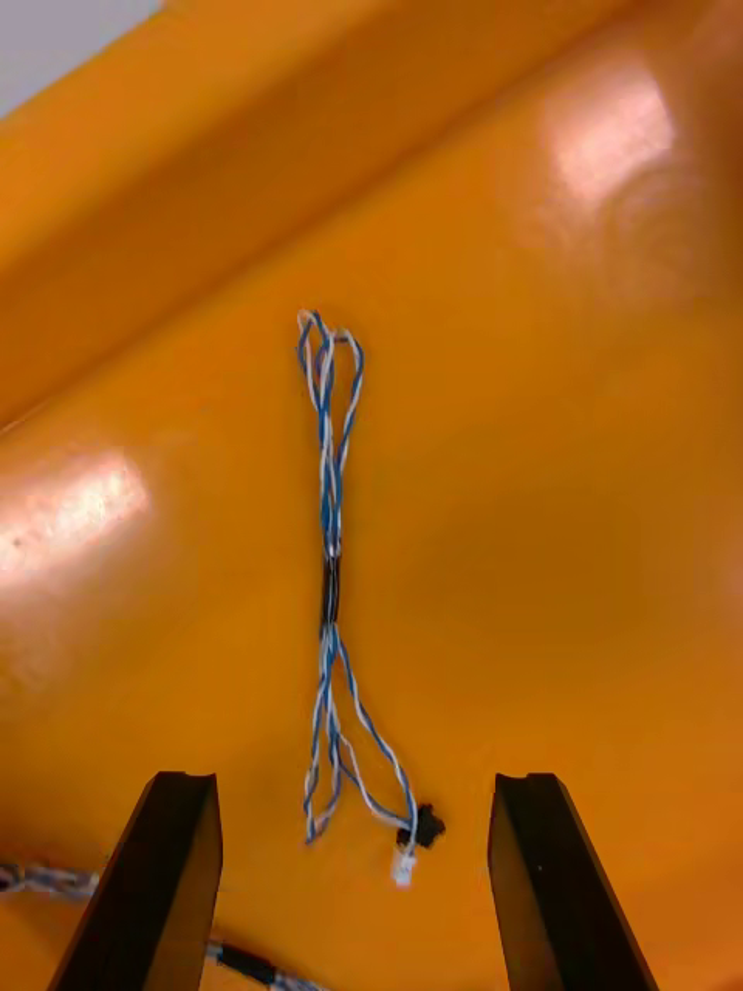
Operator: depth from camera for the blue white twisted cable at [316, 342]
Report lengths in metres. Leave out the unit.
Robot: 0.149
